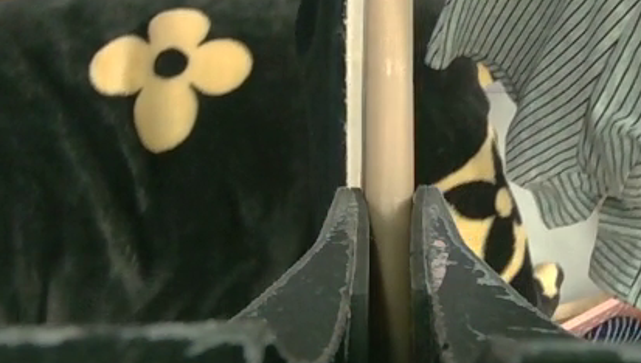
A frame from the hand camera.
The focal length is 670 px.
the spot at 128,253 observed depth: 43.6 cm.
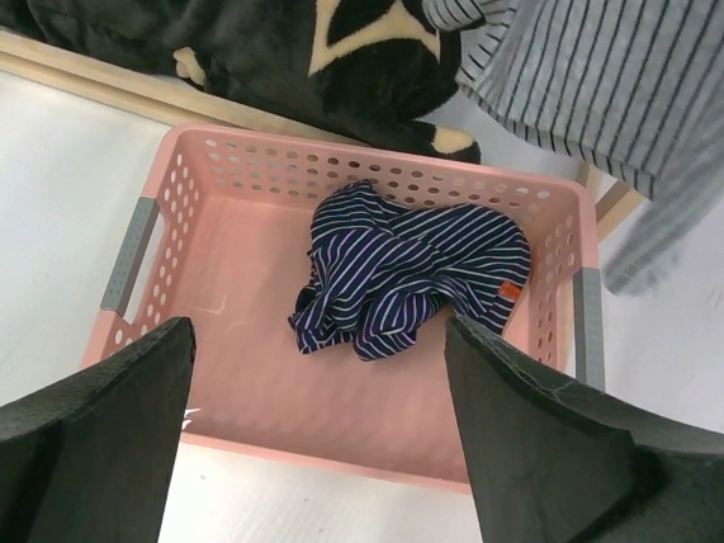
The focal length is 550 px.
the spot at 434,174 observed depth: 38.6 cm.
